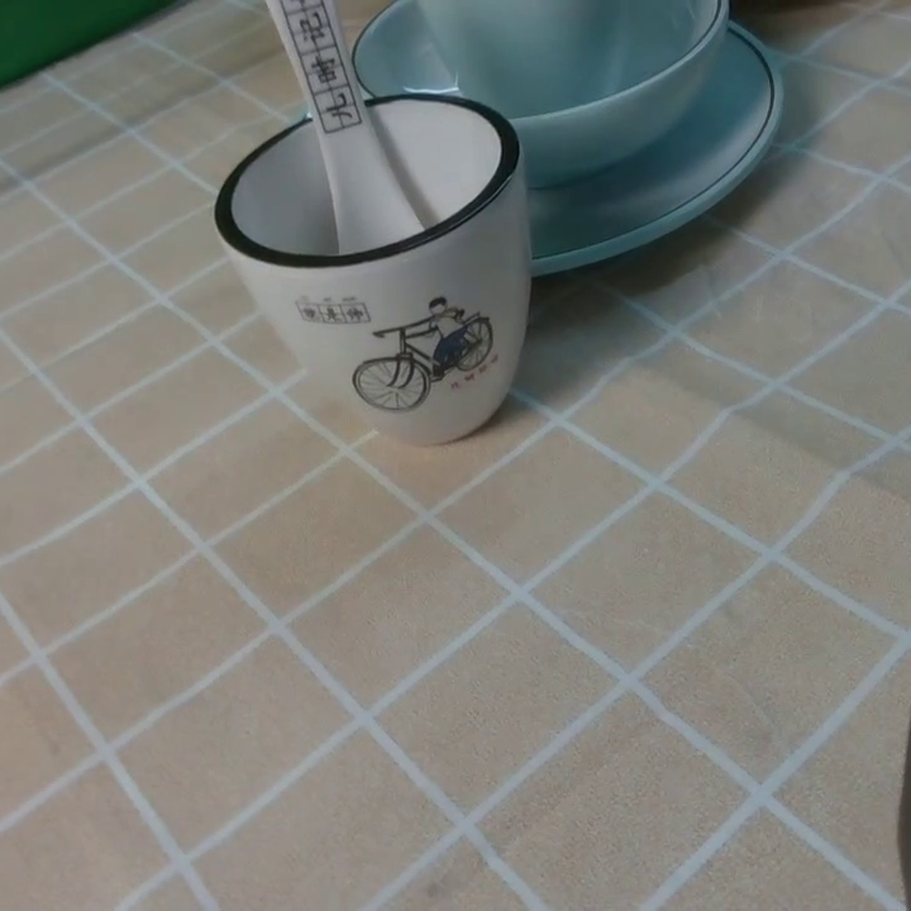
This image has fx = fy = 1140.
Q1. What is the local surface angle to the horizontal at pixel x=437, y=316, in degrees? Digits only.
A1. 83

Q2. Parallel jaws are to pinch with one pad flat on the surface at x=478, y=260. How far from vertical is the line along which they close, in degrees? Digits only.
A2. 85

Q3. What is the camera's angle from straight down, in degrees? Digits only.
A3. 47

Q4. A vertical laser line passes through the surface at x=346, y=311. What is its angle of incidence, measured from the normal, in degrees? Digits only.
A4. 85

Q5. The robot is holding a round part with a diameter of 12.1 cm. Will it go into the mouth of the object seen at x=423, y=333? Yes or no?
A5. No

